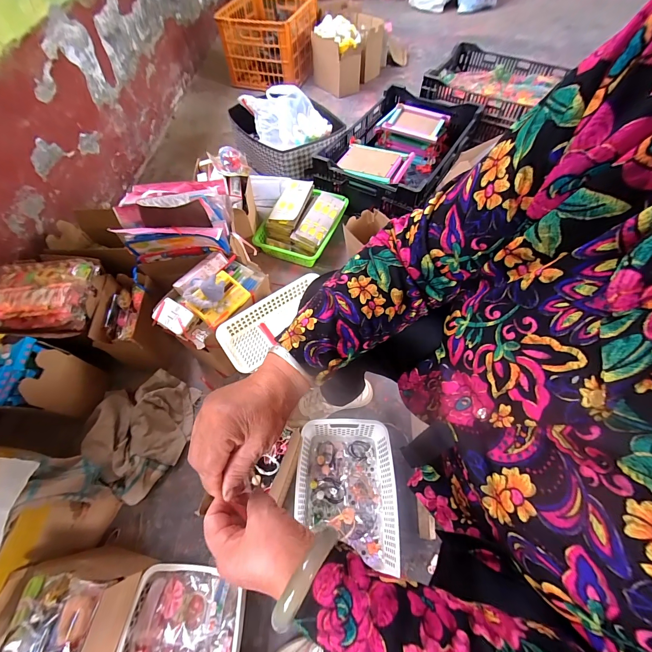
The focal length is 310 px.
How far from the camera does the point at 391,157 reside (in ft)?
3.493

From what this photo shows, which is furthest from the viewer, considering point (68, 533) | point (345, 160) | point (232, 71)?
point (232, 71)

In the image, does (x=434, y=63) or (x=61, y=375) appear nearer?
(x=61, y=375)

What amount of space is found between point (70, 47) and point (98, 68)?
0.126m

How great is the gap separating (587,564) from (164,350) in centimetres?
91.5

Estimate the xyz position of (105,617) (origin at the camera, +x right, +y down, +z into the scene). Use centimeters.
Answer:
(-34.3, 45.3, 47.9)

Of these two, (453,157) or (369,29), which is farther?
(369,29)

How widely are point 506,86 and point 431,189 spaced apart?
0.693 m

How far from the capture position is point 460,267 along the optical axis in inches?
11.50

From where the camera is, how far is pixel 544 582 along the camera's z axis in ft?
0.699

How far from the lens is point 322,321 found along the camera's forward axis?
0.314m

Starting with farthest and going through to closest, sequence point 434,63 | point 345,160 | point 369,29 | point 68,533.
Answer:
point 434,63, point 369,29, point 345,160, point 68,533

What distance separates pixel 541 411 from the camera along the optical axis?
8.30 inches

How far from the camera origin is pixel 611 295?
0.133 meters

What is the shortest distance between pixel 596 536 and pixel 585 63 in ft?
0.908

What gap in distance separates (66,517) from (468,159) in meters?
1.284

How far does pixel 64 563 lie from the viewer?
0.501 meters

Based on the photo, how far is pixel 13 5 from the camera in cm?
85.6

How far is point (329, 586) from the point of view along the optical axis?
22.0cm

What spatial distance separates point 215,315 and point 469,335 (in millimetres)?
533

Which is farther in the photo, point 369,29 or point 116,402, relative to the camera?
point 369,29

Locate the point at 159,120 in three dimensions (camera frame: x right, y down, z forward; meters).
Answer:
(-0.839, -1.036, 1.554)

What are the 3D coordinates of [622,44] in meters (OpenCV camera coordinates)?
(0.153, -0.145, 0.159)
